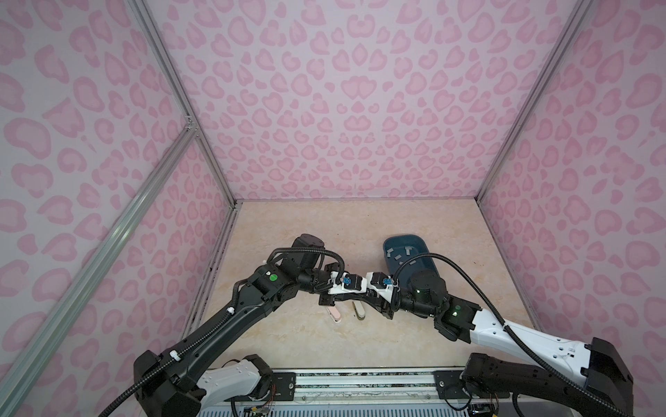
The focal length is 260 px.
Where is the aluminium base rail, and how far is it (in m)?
(453, 387), 0.744 m
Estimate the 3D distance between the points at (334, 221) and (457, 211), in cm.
56.8
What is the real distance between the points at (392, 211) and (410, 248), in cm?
21.3
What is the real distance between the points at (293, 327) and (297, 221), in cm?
46.3
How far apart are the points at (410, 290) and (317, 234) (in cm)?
56.2
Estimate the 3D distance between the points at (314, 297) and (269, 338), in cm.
19.3
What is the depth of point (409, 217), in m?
1.173
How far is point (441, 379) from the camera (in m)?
0.756
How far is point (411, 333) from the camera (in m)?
0.848
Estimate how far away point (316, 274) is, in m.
0.596
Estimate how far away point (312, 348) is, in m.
0.824
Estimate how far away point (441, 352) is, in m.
0.808
